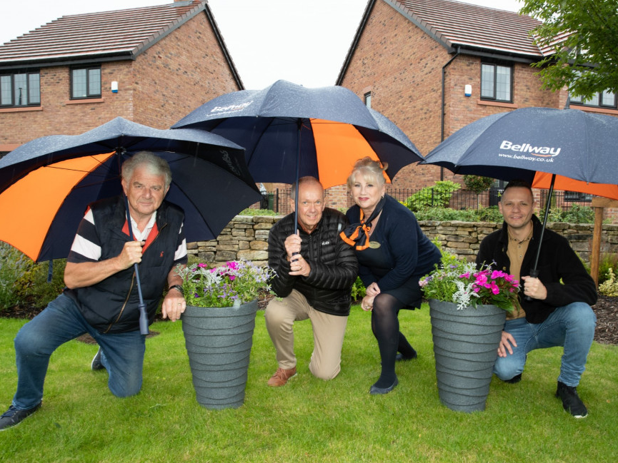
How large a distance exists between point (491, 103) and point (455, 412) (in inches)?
517

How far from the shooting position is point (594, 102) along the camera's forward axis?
14996 mm

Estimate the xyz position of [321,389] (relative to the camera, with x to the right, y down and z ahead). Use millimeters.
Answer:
(102, 1290, 3512)

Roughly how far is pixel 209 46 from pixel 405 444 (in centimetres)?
1968

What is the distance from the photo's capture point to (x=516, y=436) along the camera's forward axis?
9.01 feet

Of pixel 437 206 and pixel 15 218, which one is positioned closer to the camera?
pixel 15 218

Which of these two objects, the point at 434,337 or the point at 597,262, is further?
the point at 597,262

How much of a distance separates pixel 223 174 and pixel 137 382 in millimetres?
1761

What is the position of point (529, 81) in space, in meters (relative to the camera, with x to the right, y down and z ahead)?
(7.42, -5.05, 14.24)

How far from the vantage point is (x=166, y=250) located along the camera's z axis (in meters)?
3.20

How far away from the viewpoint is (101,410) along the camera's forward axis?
317cm

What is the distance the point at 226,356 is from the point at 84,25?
19.7 meters

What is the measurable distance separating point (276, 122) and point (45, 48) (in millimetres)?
16858

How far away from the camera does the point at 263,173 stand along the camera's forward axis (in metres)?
4.10

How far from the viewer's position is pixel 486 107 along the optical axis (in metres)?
14.1

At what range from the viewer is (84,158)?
3.07 m

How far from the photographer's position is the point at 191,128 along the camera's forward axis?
11.0 feet

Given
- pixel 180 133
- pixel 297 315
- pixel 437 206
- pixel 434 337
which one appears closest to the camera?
pixel 180 133

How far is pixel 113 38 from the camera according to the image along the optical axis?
53.5 feet

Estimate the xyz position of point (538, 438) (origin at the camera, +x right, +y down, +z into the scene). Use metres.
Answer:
(1.47, 1.33, 2.71)

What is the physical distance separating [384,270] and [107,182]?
2294 mm

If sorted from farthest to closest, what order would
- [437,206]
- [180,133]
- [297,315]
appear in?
[437,206], [297,315], [180,133]
